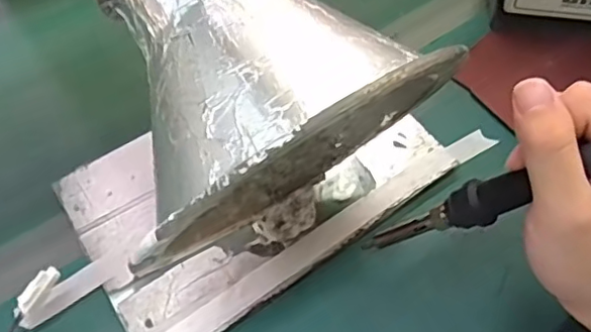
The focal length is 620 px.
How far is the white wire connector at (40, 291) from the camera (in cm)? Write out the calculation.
Edges: (57, 269), (15, 315)
Real size ≈ 3.4 cm
Size in the image = √((57 − 15)² + (315 − 269)²) = 62 px
Distance from the camera = focal length × real size ÷ size in the image = 620 × 3.4 ÷ 62 = 34.0 cm
